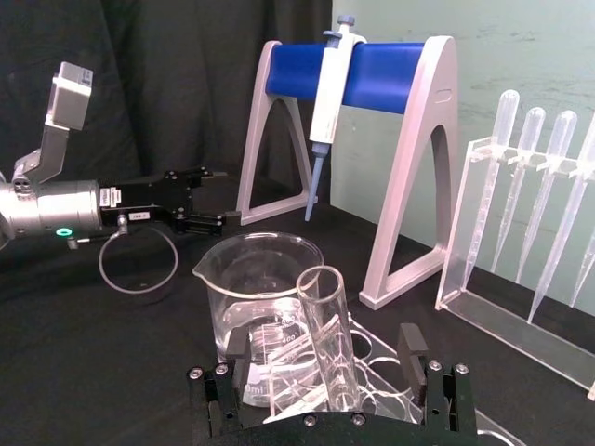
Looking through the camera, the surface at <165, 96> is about 79.5 centimetres away.
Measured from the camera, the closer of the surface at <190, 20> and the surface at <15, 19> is the surface at <15, 19>.
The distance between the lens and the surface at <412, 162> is 35.8 centimetres.
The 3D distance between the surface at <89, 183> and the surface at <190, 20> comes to 53.2 centimetres.
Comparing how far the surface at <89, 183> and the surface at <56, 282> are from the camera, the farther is the surface at <56, 282>.
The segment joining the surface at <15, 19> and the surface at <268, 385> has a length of 72.2 centimetres.
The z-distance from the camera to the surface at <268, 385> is 26.8 centimetres.
